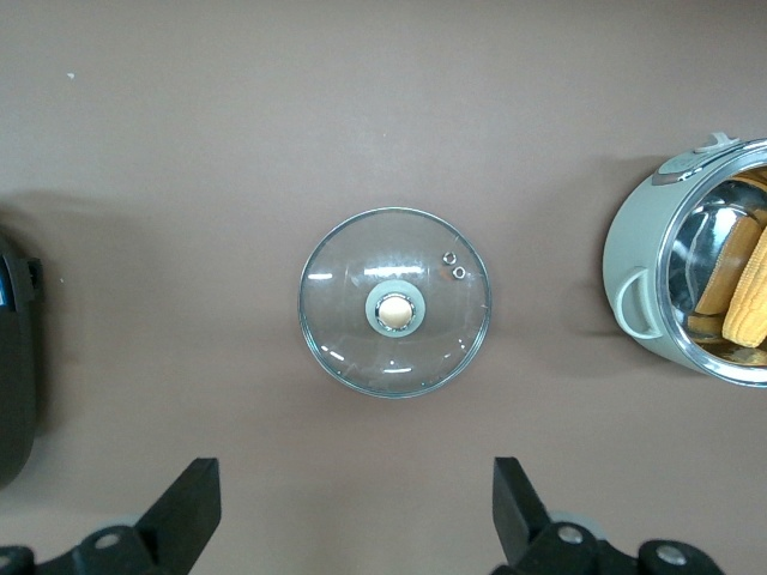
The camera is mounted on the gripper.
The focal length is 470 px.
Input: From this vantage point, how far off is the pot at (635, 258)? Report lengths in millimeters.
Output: roughly 477 millimeters
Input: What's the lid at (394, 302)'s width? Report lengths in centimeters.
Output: roughly 23.5 centimeters
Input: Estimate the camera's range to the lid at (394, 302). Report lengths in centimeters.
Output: roughly 52.9 centimeters
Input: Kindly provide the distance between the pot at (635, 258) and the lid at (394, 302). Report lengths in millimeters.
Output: roughly 258 millimeters
